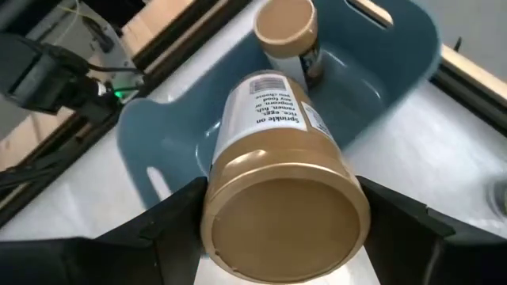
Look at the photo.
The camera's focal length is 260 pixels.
(1) tool tip to the tan lid at [285, 214], distance please
Solution: 2.4 cm.
